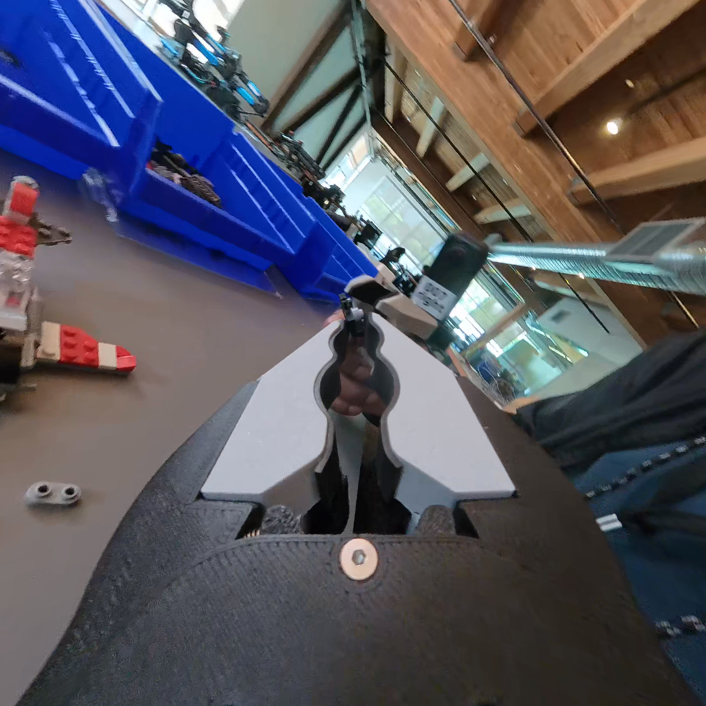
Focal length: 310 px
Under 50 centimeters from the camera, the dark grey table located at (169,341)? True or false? true
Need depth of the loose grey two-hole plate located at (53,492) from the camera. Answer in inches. 4.8 inches
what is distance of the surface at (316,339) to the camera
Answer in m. 0.113 meters
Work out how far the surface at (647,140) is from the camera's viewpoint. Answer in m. 3.051 meters
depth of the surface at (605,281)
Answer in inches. 167.0 inches
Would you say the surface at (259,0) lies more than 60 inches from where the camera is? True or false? true
